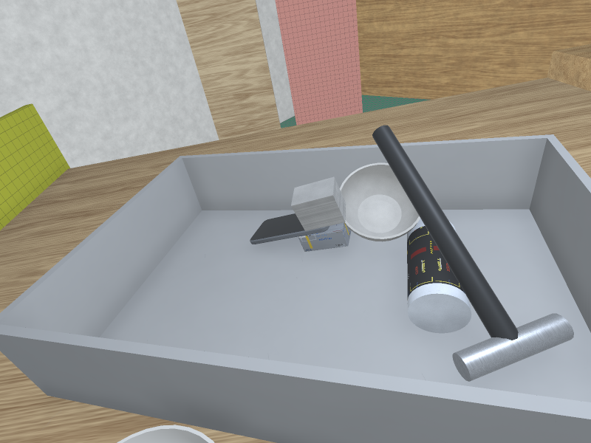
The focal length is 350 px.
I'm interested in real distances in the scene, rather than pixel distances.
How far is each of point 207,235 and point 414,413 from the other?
0.474 metres

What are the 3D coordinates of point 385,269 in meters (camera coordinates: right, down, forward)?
(0.125, 0.067, 0.486)

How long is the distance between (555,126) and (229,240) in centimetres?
73.6

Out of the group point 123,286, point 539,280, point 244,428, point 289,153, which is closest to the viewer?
point 244,428

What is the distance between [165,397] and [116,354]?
0.223 feet

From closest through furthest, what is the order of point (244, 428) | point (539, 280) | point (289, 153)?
point (244, 428) → point (539, 280) → point (289, 153)

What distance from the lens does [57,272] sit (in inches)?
16.33

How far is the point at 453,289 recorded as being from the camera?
36.1cm

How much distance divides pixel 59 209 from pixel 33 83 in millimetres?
2007

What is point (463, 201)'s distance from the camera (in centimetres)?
56.0

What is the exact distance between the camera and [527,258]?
0.460 metres

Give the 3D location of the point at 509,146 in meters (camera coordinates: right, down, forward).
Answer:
(0.303, -0.106, 0.494)

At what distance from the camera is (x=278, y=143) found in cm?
95.1

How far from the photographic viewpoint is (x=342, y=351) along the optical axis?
1.288 ft

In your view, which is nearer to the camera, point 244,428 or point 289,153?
point 244,428

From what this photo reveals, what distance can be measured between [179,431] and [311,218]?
269 mm

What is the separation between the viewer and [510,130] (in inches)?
30.71

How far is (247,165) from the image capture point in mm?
621

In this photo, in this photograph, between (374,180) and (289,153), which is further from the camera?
(289,153)

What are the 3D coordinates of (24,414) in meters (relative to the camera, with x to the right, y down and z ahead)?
(-0.311, 0.221, 0.399)

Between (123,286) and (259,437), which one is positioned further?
(123,286)

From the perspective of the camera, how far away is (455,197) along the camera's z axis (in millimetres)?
559

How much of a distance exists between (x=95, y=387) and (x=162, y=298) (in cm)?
16.5
